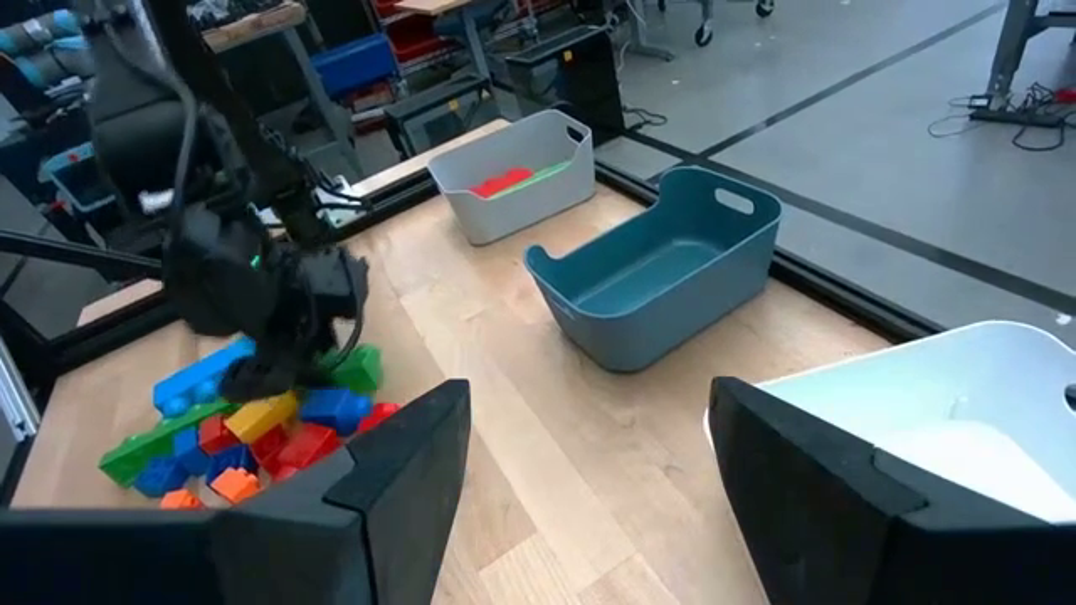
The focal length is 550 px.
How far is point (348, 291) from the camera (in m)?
0.453
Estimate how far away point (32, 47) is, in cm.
204.1
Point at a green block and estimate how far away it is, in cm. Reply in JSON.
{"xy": [143, 446], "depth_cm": 47.6}
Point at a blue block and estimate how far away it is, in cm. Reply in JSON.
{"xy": [333, 409], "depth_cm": 44.3}
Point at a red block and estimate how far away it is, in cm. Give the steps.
Location: (315, 439)
Endpoints: (278, 463), (332, 429)
Apparent size = √((332 − 278)² + (463 − 429)²) = 64 px
Physical size ≈ 5.0 cm
Distance = focal length × physical size / apparent size = 550 × 5.0 / 64 = 43.0 cm
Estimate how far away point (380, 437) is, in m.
0.076
